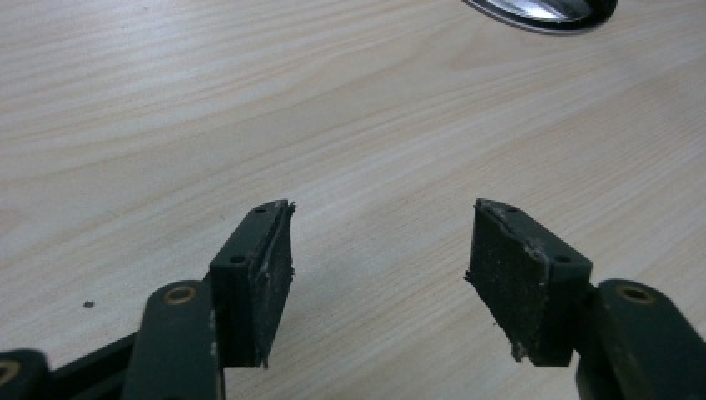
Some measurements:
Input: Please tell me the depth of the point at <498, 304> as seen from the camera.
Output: 8.9 centimetres
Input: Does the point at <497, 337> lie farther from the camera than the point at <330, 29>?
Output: No
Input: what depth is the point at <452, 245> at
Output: 16.6 centimetres
